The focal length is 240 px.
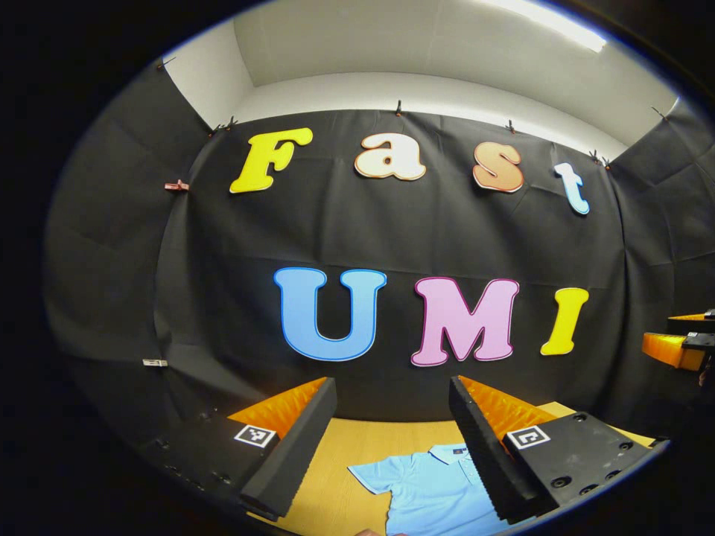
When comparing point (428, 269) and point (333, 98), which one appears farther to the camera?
point (333, 98)

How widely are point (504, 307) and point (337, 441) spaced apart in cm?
71.6

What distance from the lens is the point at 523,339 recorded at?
591 mm

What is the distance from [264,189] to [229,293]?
377 mm

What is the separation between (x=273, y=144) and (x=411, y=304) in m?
0.766

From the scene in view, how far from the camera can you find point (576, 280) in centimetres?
57.3

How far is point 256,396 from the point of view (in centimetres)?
65.1

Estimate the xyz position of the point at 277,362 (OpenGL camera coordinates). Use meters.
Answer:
(-0.256, -0.322, -0.643)

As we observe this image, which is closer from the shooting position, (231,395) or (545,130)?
(231,395)

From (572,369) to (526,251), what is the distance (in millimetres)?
597

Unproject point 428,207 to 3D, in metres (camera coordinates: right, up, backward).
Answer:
(0.212, 0.213, -0.674)

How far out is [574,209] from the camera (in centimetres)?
63.9

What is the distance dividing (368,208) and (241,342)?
60.8 centimetres

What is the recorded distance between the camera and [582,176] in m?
0.668

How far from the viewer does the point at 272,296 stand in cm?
63.8

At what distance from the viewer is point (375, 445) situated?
523mm

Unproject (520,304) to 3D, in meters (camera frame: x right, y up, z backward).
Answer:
(0.510, -0.134, -0.604)

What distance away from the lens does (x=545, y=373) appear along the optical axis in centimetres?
57.0

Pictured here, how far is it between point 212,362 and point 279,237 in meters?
0.536

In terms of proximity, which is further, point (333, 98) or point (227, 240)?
point (333, 98)

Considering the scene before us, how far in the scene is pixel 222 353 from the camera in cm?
64.6
